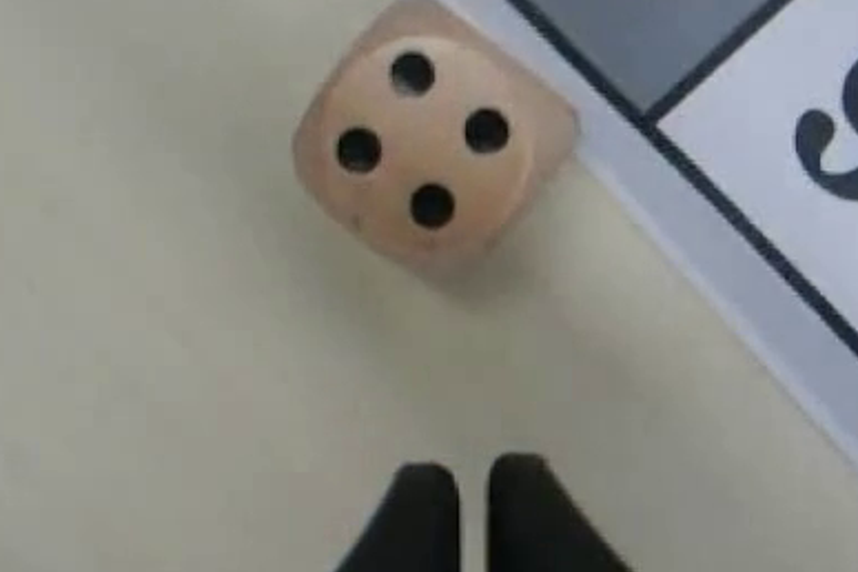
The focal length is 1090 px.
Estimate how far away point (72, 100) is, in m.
0.17
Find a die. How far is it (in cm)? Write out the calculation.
Pixel: (435, 156)
Edge pixels: (335, 69), (521, 216)
Span in the image = sqrt((521 - 335)**2 + (216 - 69)**2) = 237 px
True span ~ 3.0 cm
Distance = focal length * true span / span in the image = 1090 * 3.0 / 237 = 13.8 cm
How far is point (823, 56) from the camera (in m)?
0.16
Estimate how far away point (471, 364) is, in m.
0.17
